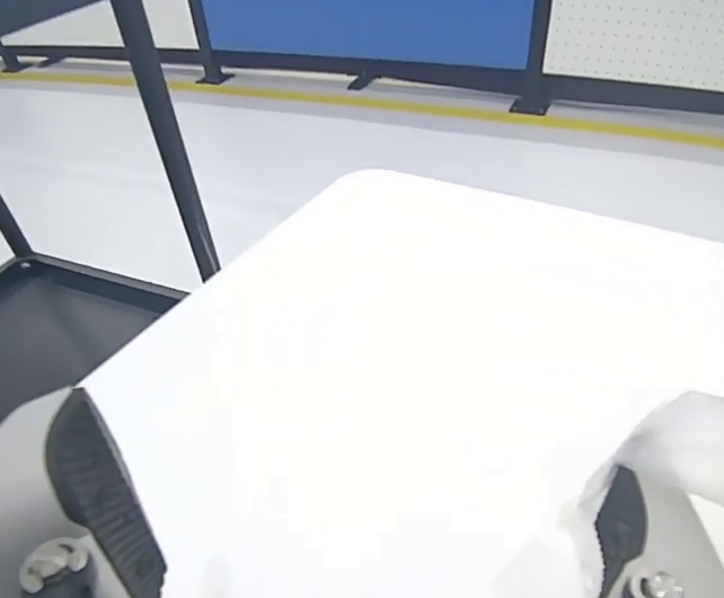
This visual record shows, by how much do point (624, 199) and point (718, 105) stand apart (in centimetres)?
67.8

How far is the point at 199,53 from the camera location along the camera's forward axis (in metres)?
2.67

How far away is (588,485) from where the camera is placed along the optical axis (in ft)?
0.67

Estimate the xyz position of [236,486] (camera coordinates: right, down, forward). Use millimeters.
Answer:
(-55, 81, 224)

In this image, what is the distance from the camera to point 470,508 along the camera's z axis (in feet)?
0.69

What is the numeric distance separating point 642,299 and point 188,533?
26.7 centimetres

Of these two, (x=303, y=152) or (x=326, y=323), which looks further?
(x=303, y=152)

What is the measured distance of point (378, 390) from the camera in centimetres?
26.5

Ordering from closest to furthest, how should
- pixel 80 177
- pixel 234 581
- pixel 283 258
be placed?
pixel 234 581 < pixel 283 258 < pixel 80 177

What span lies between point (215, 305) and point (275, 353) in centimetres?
6.3

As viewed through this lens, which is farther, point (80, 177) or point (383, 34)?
point (383, 34)

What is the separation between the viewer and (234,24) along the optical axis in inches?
100.26

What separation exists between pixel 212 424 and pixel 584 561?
0.569 ft

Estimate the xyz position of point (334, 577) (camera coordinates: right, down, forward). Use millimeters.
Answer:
(-10, 105, 189)

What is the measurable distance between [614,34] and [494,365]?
2.11 m

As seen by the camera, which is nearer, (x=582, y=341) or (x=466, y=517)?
(x=466, y=517)

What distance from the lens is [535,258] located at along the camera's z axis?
345 millimetres

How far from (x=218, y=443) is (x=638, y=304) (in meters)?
0.24

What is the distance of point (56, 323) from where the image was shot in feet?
2.21

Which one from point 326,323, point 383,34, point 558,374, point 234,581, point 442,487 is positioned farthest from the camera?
point 383,34

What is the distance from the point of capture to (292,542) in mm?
201

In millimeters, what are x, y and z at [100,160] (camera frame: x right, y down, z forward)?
(-972, -512, 2096)

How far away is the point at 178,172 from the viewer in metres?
0.55
